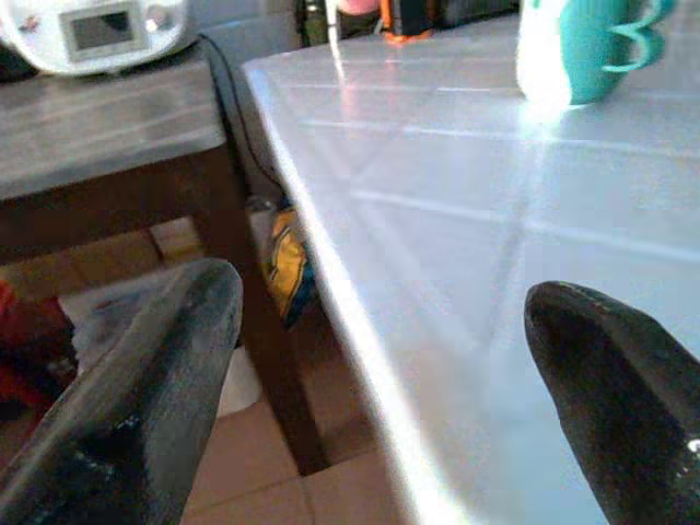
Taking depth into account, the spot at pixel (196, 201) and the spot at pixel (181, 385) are 42.5 centimeters apart.
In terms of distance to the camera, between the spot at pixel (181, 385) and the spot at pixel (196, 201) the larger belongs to the spot at pixel (196, 201).
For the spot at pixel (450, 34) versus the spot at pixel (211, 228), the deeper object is the spot at pixel (450, 34).
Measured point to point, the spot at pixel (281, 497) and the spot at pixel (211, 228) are 61.2 centimeters apart.
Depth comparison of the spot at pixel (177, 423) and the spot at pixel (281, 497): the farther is the spot at pixel (281, 497).
